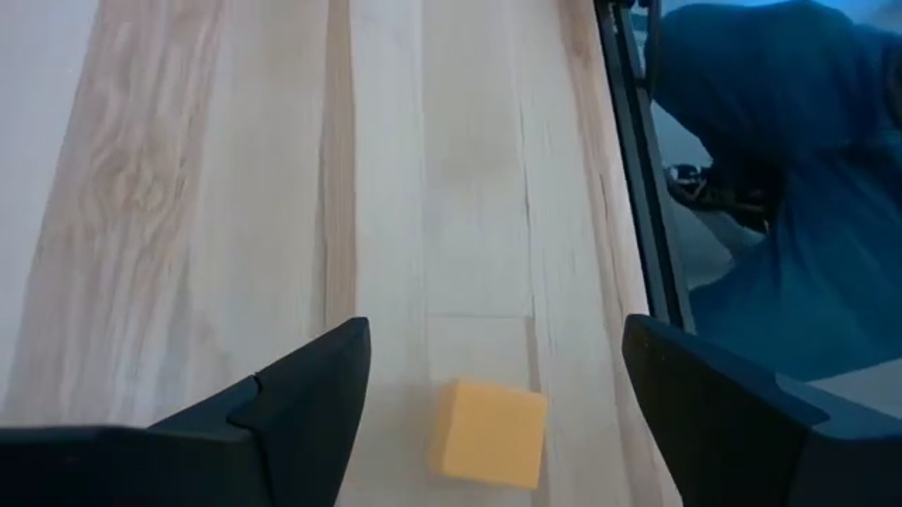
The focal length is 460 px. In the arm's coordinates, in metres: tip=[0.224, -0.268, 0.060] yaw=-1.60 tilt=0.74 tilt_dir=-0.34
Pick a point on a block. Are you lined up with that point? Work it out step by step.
Block: pixel (489, 421)
Going straight down, the gripper lands at: (434, 368)
Gap right in the picture ~ 0.011 m
Gap up in the picture ~ -0.020 m
Picture right, in the arm's axes = (cos(yaw), sin(yaw)) = (cos(-1.60), sin(-1.60)) = (-0.029, -1.000)
Picture up, in the arm's axes = (-sin(yaw), cos(yaw)) = (1.000, -0.029)
Move = gap right * picture right + gap up * picture up = 0.011 * (-0.029, -1.000) + (-0.020) * (1.000, -0.029) = (-0.020, -0.010) m
New position = tip + move = (0.224, -0.268) + (-0.020, -0.010) = (0.204, -0.278) m
Length of the move = sqrt((-0.020)**2 + (-0.010)**2) = 0.022 m
Lined up (within 0.02 m)? 0.022 >= 0.02, so no
